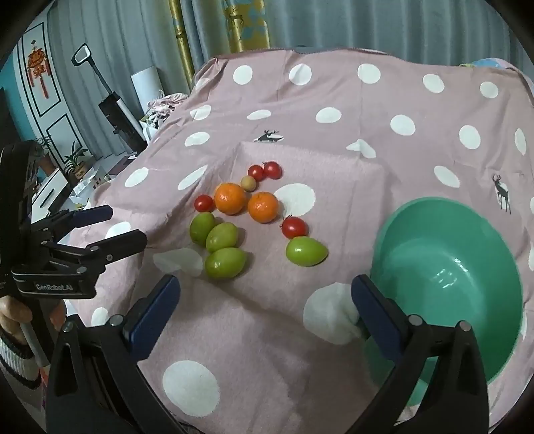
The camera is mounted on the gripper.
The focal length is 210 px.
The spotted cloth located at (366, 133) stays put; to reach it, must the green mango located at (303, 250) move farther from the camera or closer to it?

farther

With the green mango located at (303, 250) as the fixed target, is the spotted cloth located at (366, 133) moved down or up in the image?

down

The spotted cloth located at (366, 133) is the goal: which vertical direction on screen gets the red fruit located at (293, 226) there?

up

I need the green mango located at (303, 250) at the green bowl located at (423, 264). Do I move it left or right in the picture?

right

